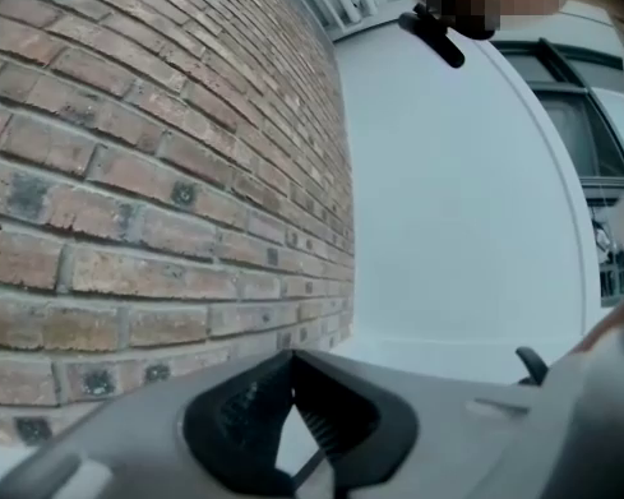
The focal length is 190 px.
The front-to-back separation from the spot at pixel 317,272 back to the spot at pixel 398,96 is 39.2 cm.
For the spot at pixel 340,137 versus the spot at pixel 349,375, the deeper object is the spot at pixel 340,137.
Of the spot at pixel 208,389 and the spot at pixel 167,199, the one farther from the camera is the spot at pixel 167,199.
